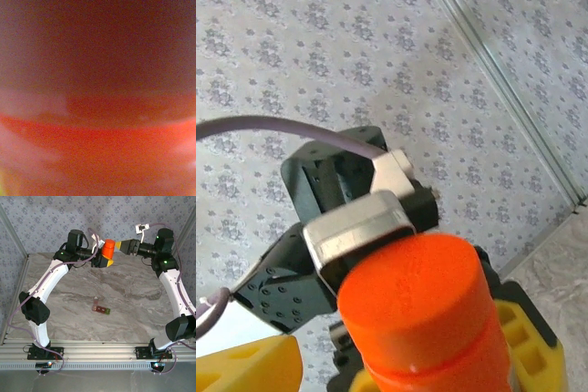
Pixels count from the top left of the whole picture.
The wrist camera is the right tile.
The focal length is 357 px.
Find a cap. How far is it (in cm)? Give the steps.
Position in the image: (410, 283)
Edge pixels: (351, 336), (481, 271)
Apparent size = √((481 − 351)² + (336 − 271)²) = 145 px
Actual size ≈ 4.5 cm
Depth = focal length × actual size / apparent size = 357 × 4.5 / 145 = 11.1 cm
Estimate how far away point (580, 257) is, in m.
0.749
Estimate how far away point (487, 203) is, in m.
0.876
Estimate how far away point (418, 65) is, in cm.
75.5
